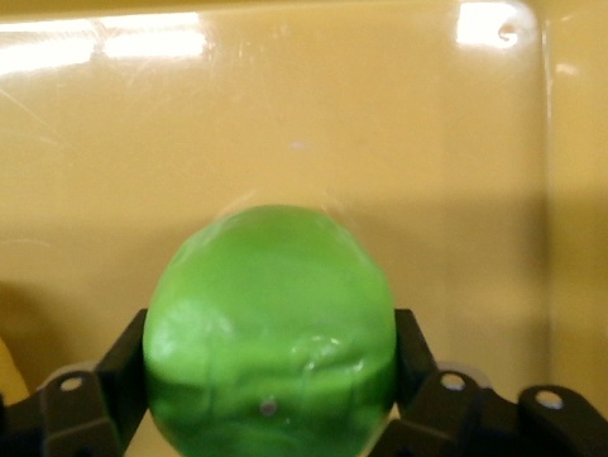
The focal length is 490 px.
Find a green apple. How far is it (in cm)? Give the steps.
Location: (271, 334)
Endpoints: (144, 334), (395, 334)
Span in pixels = 395 - 144 = 251 px
Real span ≈ 6.2 cm
Distance = focal length · real span / span in pixels = 490 · 6.2 / 251 = 12.1 cm
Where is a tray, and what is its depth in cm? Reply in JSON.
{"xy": [425, 66], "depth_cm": 18.1}
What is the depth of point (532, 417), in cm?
9.8
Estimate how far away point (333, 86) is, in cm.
18.2
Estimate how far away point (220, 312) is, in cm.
11.3
